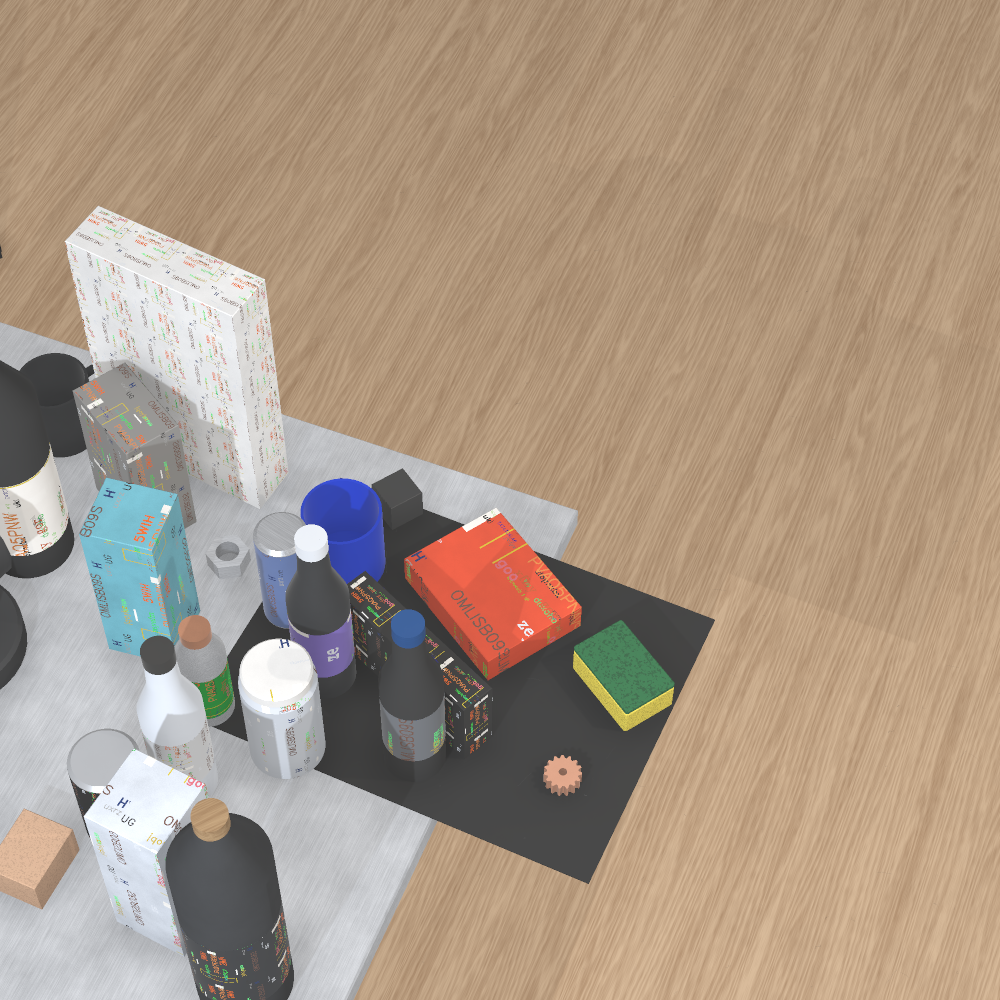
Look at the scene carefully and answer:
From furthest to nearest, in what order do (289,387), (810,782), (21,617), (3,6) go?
(3,6)
(289,387)
(810,782)
(21,617)

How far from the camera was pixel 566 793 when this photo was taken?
2.04 m

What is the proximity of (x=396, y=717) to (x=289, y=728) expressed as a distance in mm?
100

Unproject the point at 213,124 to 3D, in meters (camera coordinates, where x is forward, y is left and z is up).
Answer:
(3.511, 0.468, 0.614)

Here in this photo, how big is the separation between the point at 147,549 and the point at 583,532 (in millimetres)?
1148

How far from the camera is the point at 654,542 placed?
3.02 metres

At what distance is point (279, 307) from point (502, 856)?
986 mm

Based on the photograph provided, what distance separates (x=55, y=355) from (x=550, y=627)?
604 mm

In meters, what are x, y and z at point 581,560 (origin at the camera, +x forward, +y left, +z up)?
(3.001, -0.114, -0.085)

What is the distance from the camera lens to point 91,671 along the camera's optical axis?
6.974ft

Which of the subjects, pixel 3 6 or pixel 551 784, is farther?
pixel 3 6

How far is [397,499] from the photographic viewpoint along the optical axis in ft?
7.23

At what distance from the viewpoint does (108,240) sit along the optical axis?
2.06 m

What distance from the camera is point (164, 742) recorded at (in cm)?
193.8

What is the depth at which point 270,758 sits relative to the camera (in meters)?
2.02

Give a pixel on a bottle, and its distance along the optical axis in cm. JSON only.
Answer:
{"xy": [321, 613], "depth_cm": 199.1}

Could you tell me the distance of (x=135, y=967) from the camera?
76.39 inches

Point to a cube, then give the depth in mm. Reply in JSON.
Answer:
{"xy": [399, 498], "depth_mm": 2205}

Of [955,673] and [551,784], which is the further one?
[955,673]
